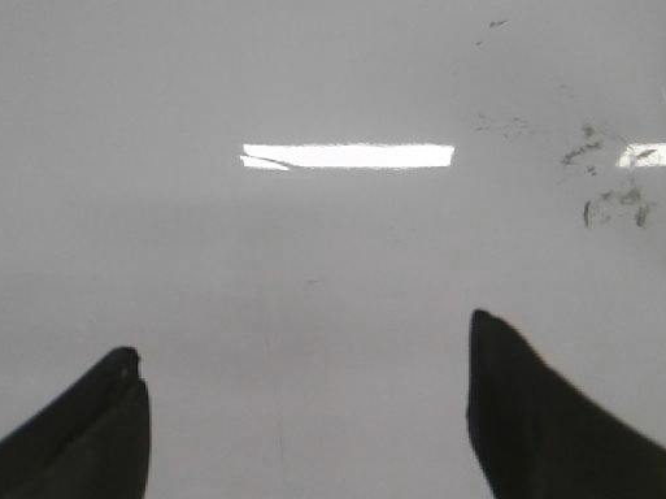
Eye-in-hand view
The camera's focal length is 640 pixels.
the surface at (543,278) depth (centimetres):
37.4
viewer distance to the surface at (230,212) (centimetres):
36.5
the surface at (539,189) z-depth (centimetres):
37.1
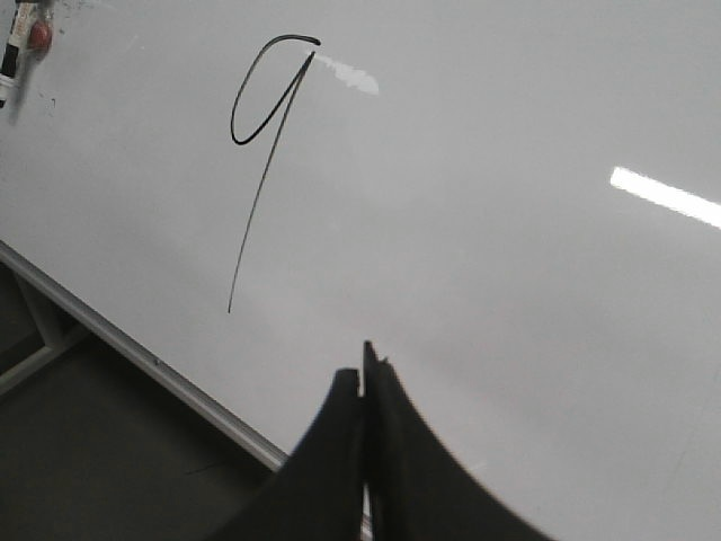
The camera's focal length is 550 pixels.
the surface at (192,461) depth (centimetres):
103.1
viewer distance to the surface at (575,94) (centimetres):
31.9
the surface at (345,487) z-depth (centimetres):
7.2
